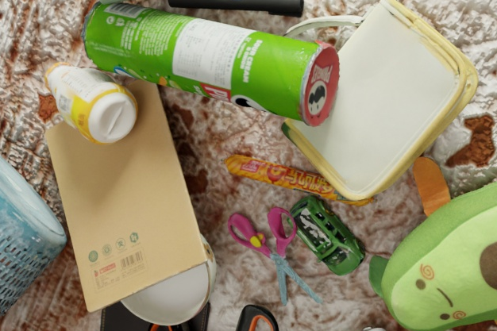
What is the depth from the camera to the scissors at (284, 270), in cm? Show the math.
Edge pixels: (283, 208), (316, 301)
Actual size across the line of sight ~ 10.1 cm
Size in pixels = sqrt((316 - 283)**2 + (301 - 208)**2) = 99 px
Focal length ~ 730 px
Distance from the camera = focal length * actual size / size in pixels = 730 * 10.1 / 99 = 74.5 cm
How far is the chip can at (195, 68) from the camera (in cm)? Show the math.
Edge pixels: (83, 37), (337, 88)
Actual size across the line of sight ~ 23.7 cm
Size in pixels = sqrt((337 - 83)**2 + (88 - 37)**2) = 259 px
Distance from the camera = focal length * actual size / size in pixels = 730 * 23.7 / 259 = 66.8 cm
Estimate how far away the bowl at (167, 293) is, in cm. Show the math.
Edge pixels: (134, 315), (212, 251)
Actual size across the line of sight ~ 10.7 cm
Size in pixels = sqrt((212 - 134)**2 + (315 - 251)**2) = 101 px
Distance from the camera = focal length * actual size / size in pixels = 730 * 10.7 / 101 = 77.3 cm
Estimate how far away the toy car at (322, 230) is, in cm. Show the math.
Edge pixels: (295, 203), (356, 268)
Actual size across the line of sight ~ 9.0 cm
Size in pixels = sqrt((356 - 295)**2 + (268 - 203)**2) = 89 px
Distance from the camera = focal length * actual size / size in pixels = 730 * 9.0 / 89 = 73.8 cm
